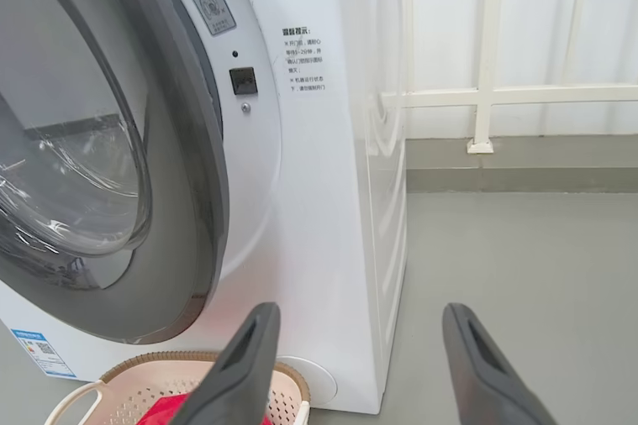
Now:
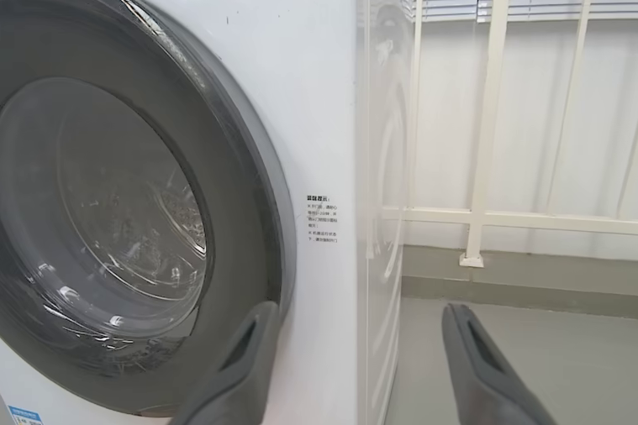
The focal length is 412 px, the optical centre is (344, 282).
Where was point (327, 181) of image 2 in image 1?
[305, 6]
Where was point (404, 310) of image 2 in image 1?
[411, 203]
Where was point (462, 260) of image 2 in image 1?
[470, 147]
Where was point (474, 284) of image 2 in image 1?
[484, 170]
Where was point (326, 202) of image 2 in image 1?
[307, 35]
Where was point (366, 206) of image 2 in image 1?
[357, 45]
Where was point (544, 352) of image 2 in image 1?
[560, 235]
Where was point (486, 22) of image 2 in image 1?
out of view
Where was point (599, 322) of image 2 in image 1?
[618, 200]
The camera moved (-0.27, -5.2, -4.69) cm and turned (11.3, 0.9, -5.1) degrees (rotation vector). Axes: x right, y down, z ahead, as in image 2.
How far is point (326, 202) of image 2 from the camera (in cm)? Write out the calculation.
Same point in image 1: (307, 35)
Lens distortion: small
Corrected for the turn = (307, 35) rotated by (-11.3, -0.9, 5.1) degrees = (321, 132)
Disparity in y = 132 - 202 = -70 px
Pixels from centre = 132 - 282 = -150 px
Depth = (focal length · move down - pixels from centre · move ahead) / disparity = (412 · (-5.2) - (-150) · (-4.69)) / (-70) = (-2142.4 - 703.5) / (-70) = -2845.9 / (-70) = 40.7 cm
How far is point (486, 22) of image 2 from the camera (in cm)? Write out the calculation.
Same point in image 1: out of view, so can't triangulate
Depth ≈ 118.7 cm
